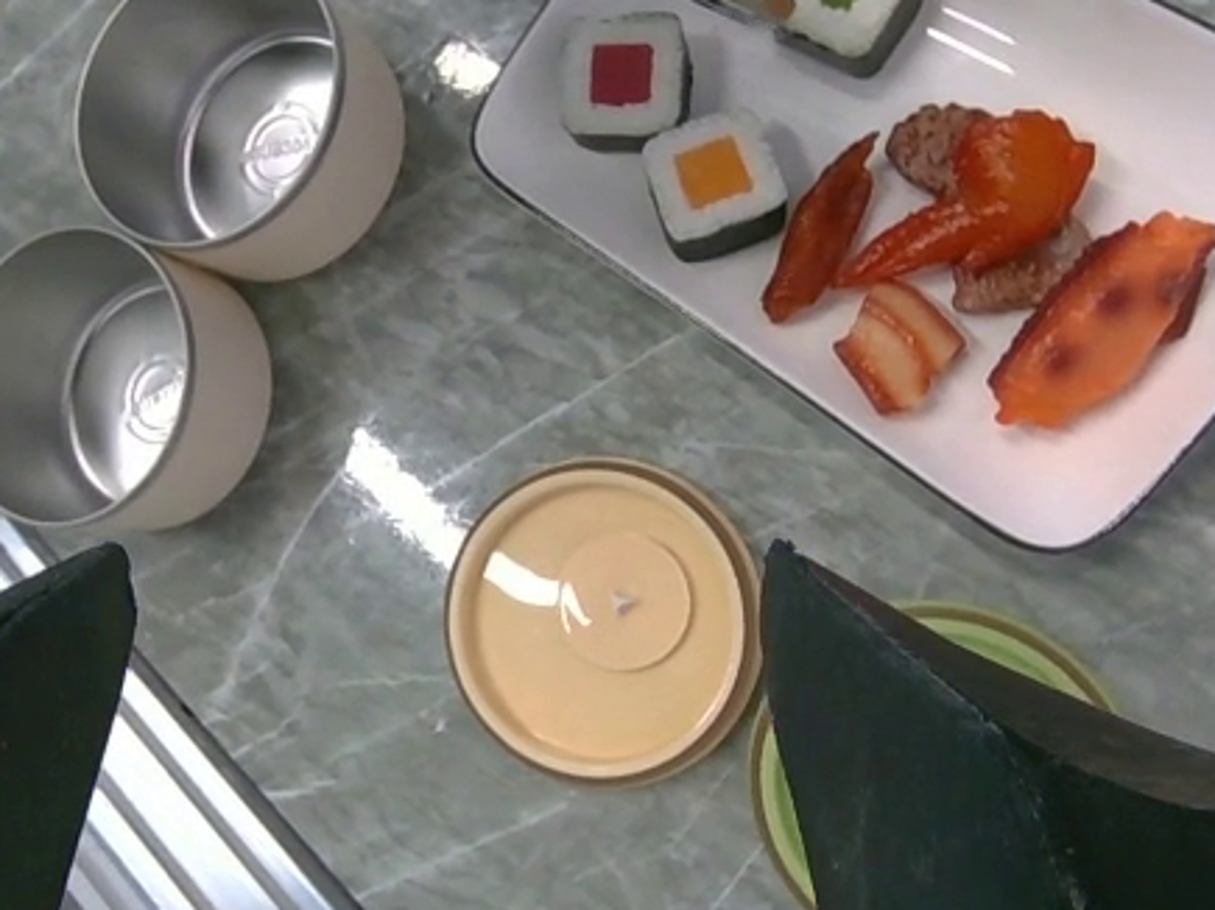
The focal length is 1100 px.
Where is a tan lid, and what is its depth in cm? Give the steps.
Position in the image: (604, 584)
Endpoints: (603, 461), (603, 780)
Apparent size = 780 - 461 = 319 px
Physical size ≈ 10.9 cm
Distance = focal length × physical size / apparent size = 1100 × 10.9 / 319 = 37.6 cm
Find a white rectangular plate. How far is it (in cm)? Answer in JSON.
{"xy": [1205, 129], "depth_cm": 32.2}
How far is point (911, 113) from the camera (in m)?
0.359
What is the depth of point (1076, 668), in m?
0.331
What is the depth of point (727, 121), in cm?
36.2
